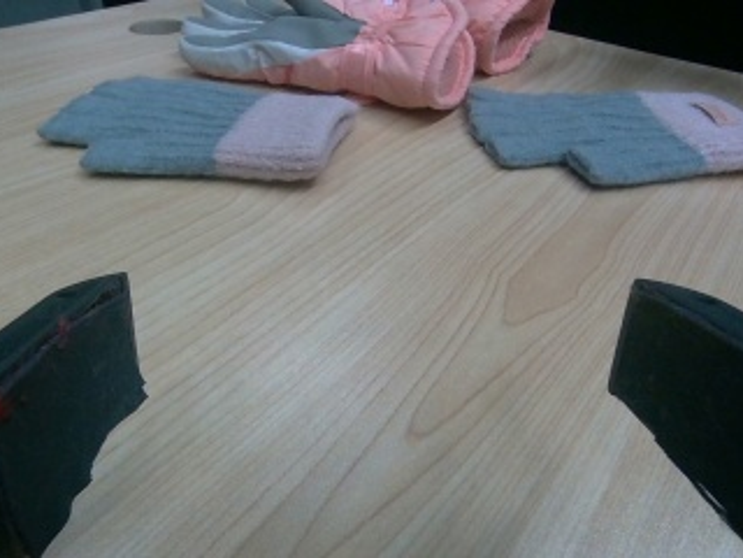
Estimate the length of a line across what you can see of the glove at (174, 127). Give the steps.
Actual size ≈ 15.9 cm
Edges: (47, 121), (344, 135)
Apparent size = √((344 - 47)² + (135 - 121)²) = 297 px
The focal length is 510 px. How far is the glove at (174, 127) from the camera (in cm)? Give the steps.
Distance = focal length × actual size / apparent size = 510 × 15.9 / 297 = 27.3 cm
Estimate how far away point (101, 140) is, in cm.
25.2
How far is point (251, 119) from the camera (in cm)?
26.3
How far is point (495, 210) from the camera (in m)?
0.23
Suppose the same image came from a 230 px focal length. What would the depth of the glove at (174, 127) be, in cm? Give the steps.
Distance = focal length × actual size / apparent size = 230 × 15.9 / 297 = 12.3 cm
